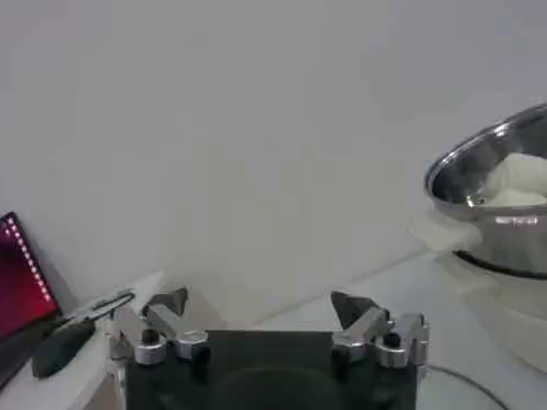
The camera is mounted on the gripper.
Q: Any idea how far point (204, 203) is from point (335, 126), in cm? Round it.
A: 29
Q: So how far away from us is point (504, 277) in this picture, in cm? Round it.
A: 37
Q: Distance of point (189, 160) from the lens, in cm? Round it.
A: 70
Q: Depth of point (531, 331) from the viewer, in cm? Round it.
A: 39
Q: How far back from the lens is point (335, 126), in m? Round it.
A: 0.67
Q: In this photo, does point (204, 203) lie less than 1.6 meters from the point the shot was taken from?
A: yes
